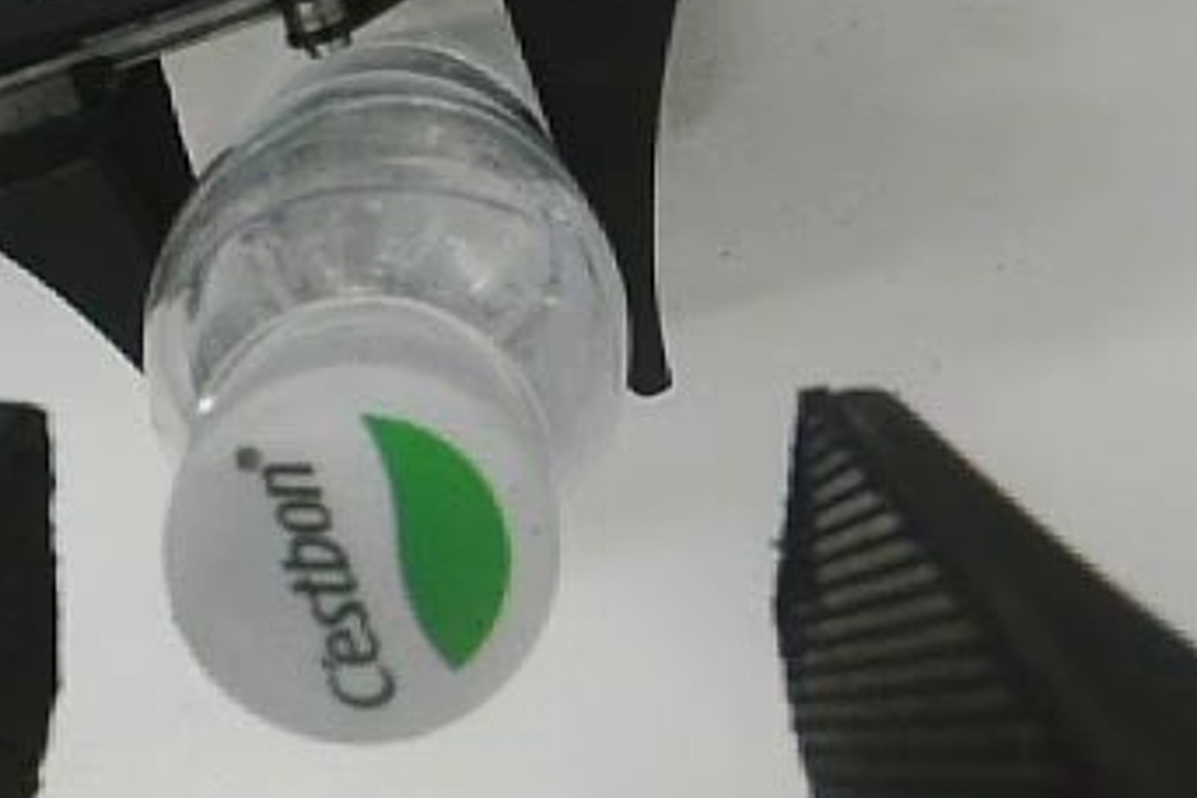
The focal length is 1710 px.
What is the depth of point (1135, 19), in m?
0.303
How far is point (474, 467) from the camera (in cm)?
13.8
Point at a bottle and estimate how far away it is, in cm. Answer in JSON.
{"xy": [323, 491], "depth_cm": 13.7}
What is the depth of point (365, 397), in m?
0.137
